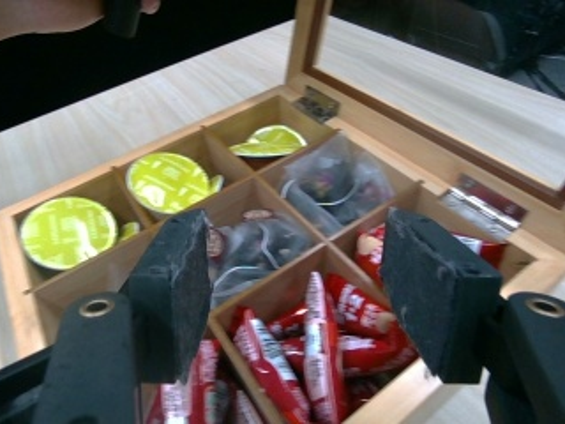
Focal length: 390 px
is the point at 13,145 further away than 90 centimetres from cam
no
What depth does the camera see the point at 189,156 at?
Approximately 28.1 centimetres.
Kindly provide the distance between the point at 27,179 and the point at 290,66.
Somewhere around 28.6 centimetres.
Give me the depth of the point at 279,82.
The depth is 46.7 centimetres.
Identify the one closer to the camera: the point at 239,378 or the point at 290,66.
The point at 239,378.
